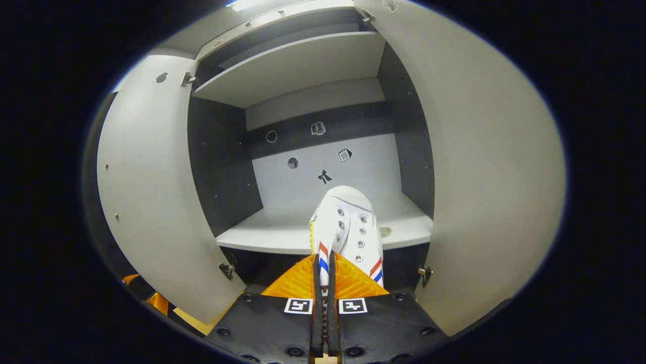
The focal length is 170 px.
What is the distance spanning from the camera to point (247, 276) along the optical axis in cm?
36.2

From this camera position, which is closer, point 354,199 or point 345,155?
point 354,199

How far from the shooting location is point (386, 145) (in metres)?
0.448

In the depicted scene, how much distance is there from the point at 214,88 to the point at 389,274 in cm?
72.0

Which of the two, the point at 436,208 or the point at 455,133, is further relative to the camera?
the point at 436,208

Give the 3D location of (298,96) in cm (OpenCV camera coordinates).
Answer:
(-8.6, -33.0, 44.6)

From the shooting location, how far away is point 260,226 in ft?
1.252

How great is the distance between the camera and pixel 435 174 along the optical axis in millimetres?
202

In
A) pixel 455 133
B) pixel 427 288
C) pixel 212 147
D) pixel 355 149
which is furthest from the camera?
pixel 355 149

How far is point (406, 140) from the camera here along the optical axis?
0.336m

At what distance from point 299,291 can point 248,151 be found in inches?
21.27

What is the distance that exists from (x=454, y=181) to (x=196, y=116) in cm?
54.0

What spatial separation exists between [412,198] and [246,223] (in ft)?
1.507

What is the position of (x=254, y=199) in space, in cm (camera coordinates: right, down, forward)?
(-23.8, 5.3, 50.8)

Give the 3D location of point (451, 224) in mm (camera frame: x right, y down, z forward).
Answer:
(172, 58, 162)

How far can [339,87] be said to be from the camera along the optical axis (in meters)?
0.419

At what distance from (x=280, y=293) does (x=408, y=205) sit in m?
0.377

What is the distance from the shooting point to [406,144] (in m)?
0.348

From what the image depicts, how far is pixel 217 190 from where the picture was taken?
1.161ft

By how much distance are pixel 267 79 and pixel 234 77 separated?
0.311 ft

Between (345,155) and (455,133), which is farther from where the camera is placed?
(345,155)

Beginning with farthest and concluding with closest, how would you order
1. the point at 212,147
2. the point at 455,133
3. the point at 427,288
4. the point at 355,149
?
the point at 355,149 > the point at 212,147 > the point at 427,288 > the point at 455,133

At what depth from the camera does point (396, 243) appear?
22.5cm
